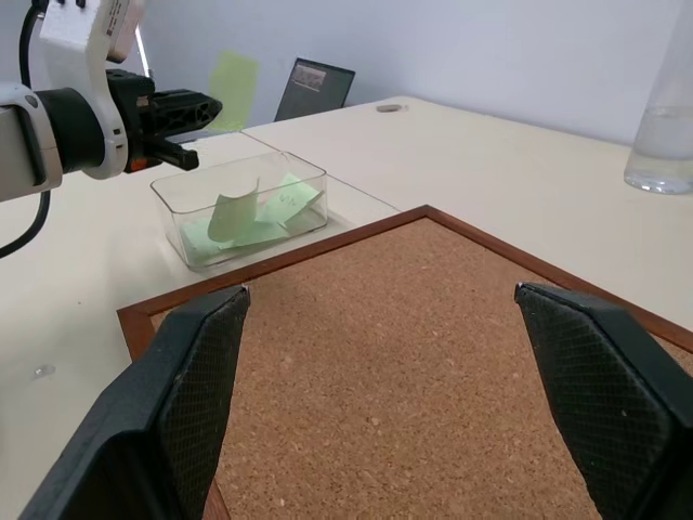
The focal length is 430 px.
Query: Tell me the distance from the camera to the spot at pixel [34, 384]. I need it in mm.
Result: 264
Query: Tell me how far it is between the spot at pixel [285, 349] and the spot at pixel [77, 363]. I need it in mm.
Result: 140
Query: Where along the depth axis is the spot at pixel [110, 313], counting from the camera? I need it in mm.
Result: 319
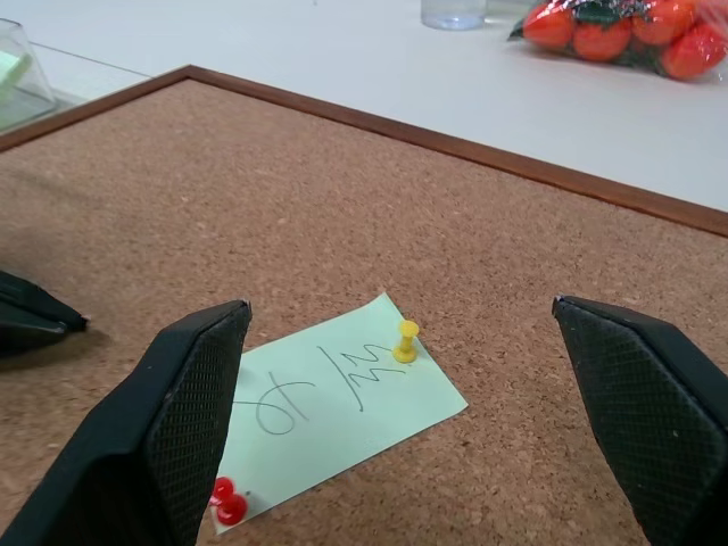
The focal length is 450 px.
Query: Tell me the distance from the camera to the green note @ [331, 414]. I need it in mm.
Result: 131
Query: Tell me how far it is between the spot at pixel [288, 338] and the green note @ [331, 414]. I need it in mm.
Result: 33
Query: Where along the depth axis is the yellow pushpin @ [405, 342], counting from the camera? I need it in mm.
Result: 141
